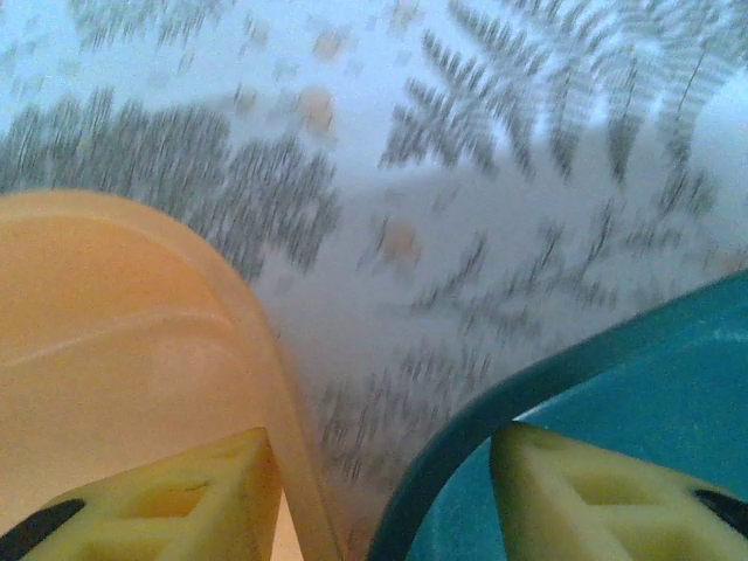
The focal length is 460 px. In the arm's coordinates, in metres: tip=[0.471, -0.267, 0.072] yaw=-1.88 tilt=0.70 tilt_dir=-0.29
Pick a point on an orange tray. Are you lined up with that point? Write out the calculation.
Orange tray: at (105, 339)
Spot straight below the gripper: (388, 431)
Offset right in the image ≈ -0.093 m
Offset up in the image ≈ 0.029 m
Image right, in the arm's axes = (cos(yaw), sin(yaw)) = (cos(-1.88), sin(-1.88)) = (-0.304, -0.953)
Image up, in the arm's axes = (-sin(yaw), cos(yaw)) = (0.953, -0.304)
Move = offset right × image right + offset up × image up = -0.093 × (-0.304, -0.953) + 0.029 × (0.953, -0.304) = (0.056, 0.080) m
Goal = tip + move = (0.471, -0.267) + (0.056, 0.080) = (0.527, -0.187) m
Distance to move = √(0.056² + 0.080²) = 0.098 m
Lined up (within 0.02 m)? 0.098 ≥ 0.02, so no
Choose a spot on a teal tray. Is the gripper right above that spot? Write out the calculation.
Teal tray: at (655, 386)
Spot straight below the gripper: (388, 431)
Offset right in the image ≈ 0.078 m
Offset up in the image ≈ 0.011 m
Image right, in the arm's axes = (cos(yaw), sin(yaw)) = (cos(-1.88), sin(-1.88)) = (-0.304, -0.953)
Image up, in the arm's axes = (-sin(yaw), cos(yaw)) = (0.953, -0.304)
Move = offset right × image right + offset up × image up = 0.078 × (-0.304, -0.953) + 0.011 × (0.953, -0.304) = (-0.013, -0.078) m
Goal = tip + move = (0.471, -0.267) + (-0.013, -0.078) = (0.458, -0.345) m
Distance to move = √((-0.013)² + (-0.078)²) = 0.079 m
Lined up (within 0.02 m)? 0.079 ≥ 0.02, so no
